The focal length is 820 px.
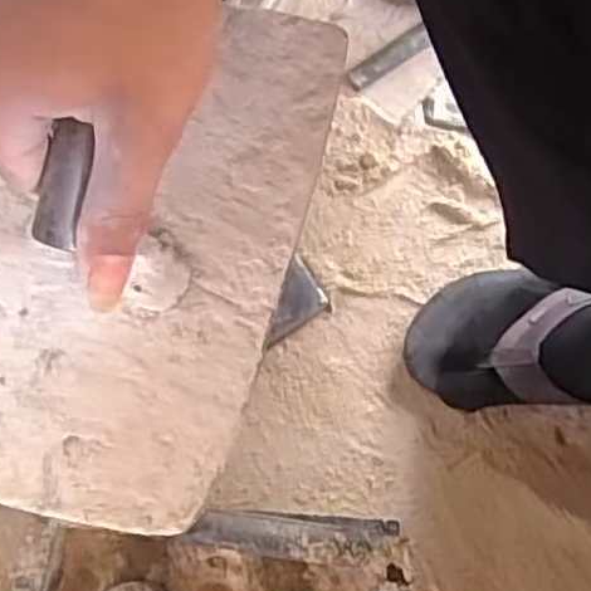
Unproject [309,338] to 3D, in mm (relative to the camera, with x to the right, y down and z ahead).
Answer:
(13, 34, 680)

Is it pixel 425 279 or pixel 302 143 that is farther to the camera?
pixel 425 279

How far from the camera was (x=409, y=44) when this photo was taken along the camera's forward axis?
75.2cm

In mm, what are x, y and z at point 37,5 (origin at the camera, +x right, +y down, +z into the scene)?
(-72, -82, 227)

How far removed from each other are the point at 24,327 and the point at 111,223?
11.3cm

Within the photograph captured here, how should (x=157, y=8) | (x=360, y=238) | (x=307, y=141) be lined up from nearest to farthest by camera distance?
(x=157, y=8)
(x=307, y=141)
(x=360, y=238)

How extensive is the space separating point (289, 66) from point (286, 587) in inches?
13.53

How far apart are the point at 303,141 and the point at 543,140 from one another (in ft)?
0.533

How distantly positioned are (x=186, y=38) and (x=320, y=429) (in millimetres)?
462

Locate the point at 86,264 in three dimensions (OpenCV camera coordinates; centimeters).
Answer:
(-7.0, -1.1, 27.6)

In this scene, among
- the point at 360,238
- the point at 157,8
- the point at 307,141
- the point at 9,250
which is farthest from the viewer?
the point at 360,238

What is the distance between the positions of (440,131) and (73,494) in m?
0.489

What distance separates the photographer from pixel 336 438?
656mm

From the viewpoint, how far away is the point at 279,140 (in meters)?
0.328

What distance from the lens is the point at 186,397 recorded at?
1.132ft

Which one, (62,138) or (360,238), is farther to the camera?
(360,238)

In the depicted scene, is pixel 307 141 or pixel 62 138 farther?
pixel 307 141

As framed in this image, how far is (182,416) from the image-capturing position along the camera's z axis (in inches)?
13.59

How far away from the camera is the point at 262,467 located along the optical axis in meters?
0.649

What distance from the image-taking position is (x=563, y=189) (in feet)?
1.486

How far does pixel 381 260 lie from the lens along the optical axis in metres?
0.697

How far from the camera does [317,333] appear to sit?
2.234ft

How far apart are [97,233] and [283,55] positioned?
110 millimetres
